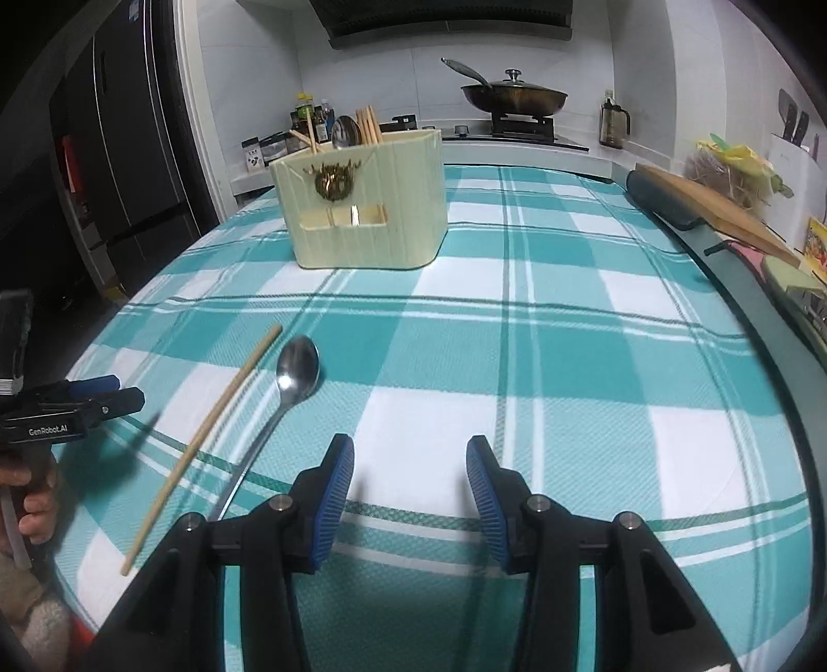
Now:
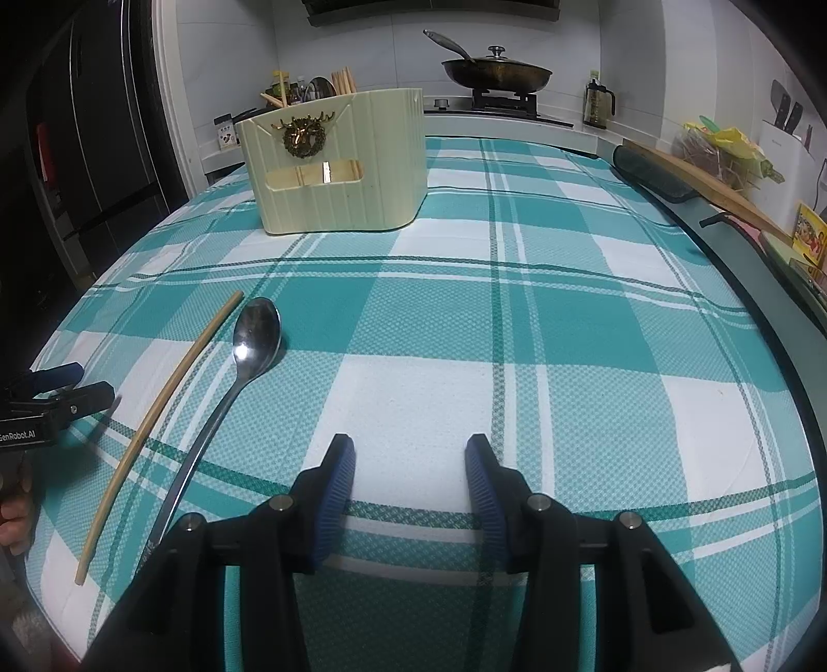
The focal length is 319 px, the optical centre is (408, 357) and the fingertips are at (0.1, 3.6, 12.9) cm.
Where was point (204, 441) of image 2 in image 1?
[252, 455]
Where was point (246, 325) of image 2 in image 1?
[288, 358]
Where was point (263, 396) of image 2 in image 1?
[304, 419]
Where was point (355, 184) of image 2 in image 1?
[381, 227]
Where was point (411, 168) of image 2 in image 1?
[431, 212]
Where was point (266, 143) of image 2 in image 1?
[298, 186]
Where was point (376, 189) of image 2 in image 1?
[399, 232]
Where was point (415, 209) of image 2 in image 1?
[436, 247]
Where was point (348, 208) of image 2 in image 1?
[375, 247]
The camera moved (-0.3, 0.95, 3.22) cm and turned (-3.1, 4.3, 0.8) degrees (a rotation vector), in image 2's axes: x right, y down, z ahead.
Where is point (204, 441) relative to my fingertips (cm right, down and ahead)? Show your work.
Same point in image 1: (252, 455)
Lens distortion: too large to triangulate
Depth ≈ 13.2 cm
Right of the camera ≈ -10.2 cm
Down from the camera ≈ 4.2 cm
Offset = (right, down, depth) - fingertips = (-10.2, 4.2, 13.2) - (0.1, 3.6, 12.9) = (-10.3, 0.6, 0.3) cm
Between the fingers? no
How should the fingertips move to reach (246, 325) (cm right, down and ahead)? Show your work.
Same point in image 1: (288, 358)
Lens distortion: too large to triangulate
Depth ≈ 15.7 cm
Right of the camera ≈ -8.8 cm
Down from the camera ≈ -1.8 cm
Offset = (right, down, depth) - fingertips = (-8.8, -1.8, 15.7) - (0.1, 3.6, 12.9) = (-8.9, -5.4, 2.8) cm
Between the fingers? no
